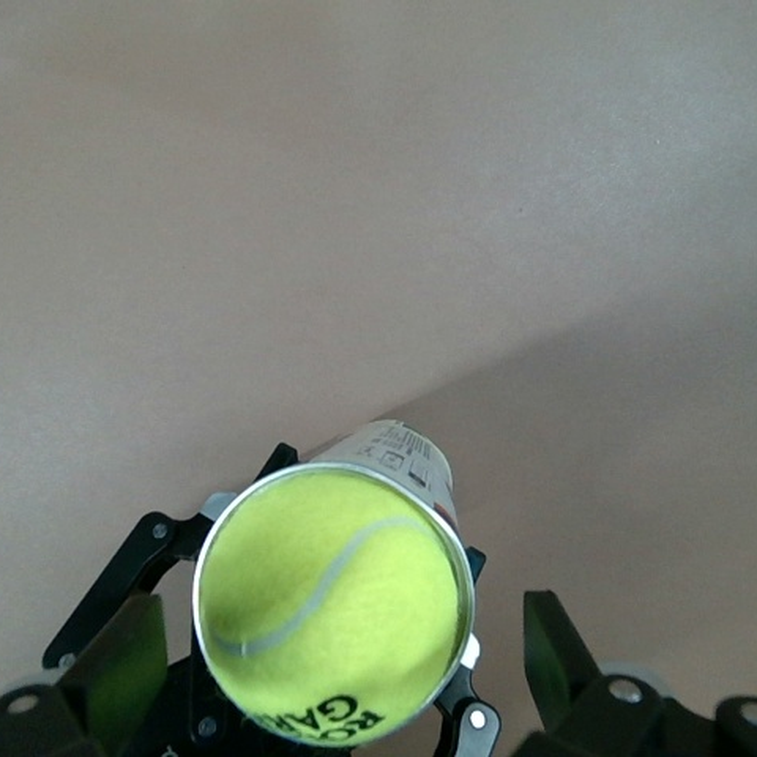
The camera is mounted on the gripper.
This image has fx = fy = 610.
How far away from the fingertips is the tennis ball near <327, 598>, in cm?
1.4
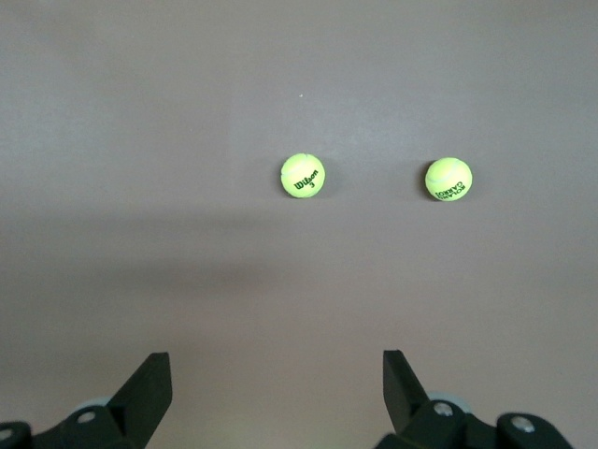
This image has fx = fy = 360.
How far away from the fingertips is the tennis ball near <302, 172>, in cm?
40.2
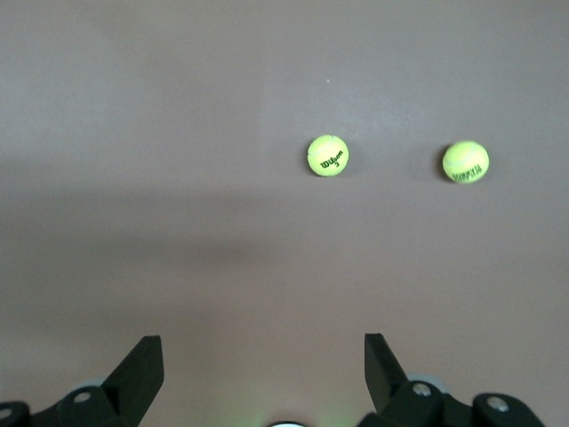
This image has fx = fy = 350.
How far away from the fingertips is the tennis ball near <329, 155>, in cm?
43.3
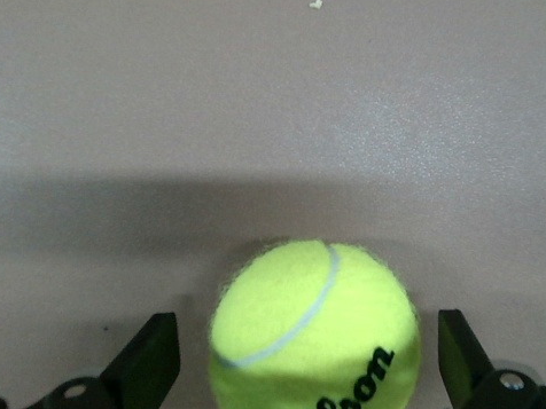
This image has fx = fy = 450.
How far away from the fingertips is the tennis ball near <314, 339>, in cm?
4.2
